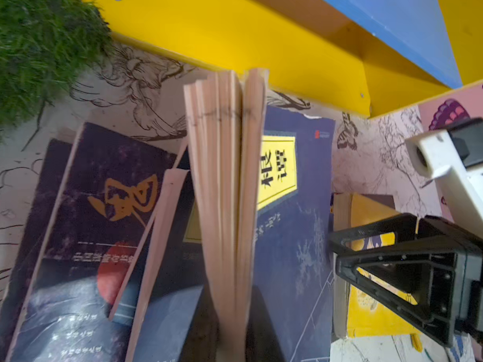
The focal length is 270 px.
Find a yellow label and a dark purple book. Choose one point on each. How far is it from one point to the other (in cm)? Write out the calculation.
Yellow label: at (278, 173), depth ~ 16.3 cm
Dark purple book: at (67, 351), depth ~ 15.1 cm
Difference in the image plane ~ 15.4 cm
Depth difference = 16.3 - 15.1 = 1.2 cm
Total distance = sqrt(difference in the image plane**2 + depth difference**2) = sqrt(15.4**2 + 1.2**2) = 15.4 cm
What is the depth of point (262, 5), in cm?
36.8
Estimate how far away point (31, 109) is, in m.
0.175
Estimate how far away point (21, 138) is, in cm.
18.5
